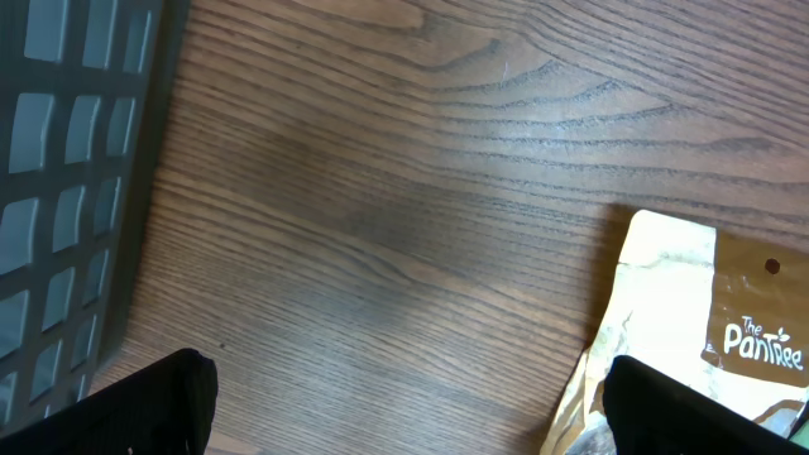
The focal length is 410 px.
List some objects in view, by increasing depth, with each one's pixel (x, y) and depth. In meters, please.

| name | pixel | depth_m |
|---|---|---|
| gray plastic basket | [85, 84] | 0.147 |
| brown and white pouch | [724, 316] | 0.206 |

